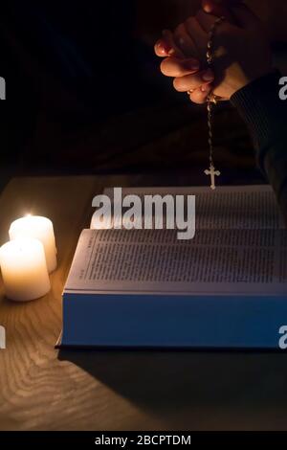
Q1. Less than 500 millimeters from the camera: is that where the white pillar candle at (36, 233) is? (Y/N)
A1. N

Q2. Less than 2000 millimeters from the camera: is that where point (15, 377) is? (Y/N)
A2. Y

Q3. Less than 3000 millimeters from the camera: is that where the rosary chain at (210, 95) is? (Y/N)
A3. Y

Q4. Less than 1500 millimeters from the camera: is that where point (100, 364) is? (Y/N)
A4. Y

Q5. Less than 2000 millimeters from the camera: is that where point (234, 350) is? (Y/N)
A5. Y

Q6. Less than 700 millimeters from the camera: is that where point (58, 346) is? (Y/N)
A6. N

